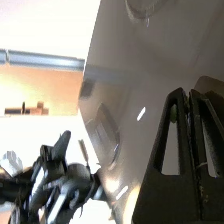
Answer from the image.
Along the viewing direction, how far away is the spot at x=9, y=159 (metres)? I'd estimate 0.643 metres.
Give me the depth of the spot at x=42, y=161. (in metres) The spot at x=42, y=161 sits about 0.634 metres away.
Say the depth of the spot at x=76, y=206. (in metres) Looks like 0.686 metres.
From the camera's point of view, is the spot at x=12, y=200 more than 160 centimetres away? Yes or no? no
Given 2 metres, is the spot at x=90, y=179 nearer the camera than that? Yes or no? yes
